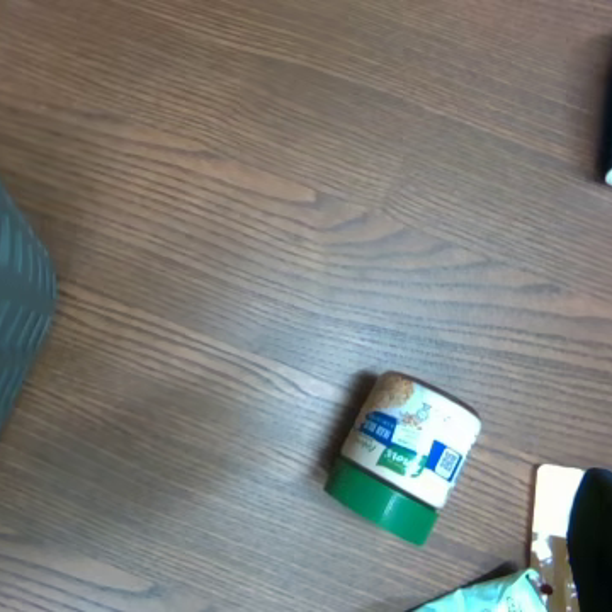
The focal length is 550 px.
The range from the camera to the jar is 0.306 m.
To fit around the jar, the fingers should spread 0.062 m.
